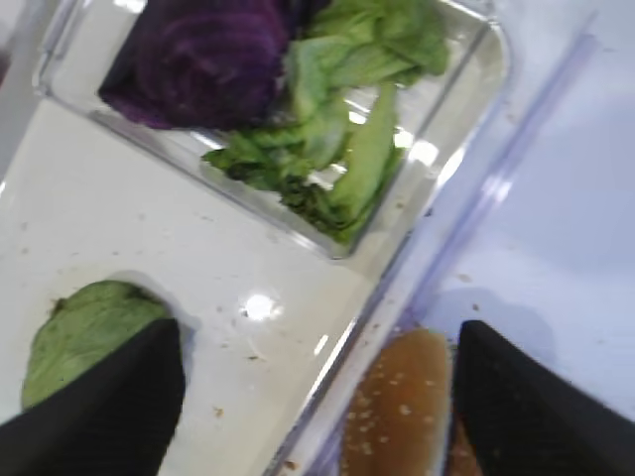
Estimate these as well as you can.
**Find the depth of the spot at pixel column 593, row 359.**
26 cm

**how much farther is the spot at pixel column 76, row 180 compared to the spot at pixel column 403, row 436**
12 cm

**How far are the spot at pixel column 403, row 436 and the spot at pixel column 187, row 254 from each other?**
17 cm

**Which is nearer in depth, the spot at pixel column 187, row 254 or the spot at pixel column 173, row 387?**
the spot at pixel column 173, row 387

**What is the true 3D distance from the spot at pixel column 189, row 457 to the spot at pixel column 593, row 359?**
24 cm

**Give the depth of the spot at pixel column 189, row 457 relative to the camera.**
30 cm

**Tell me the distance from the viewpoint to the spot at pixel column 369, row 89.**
27 cm

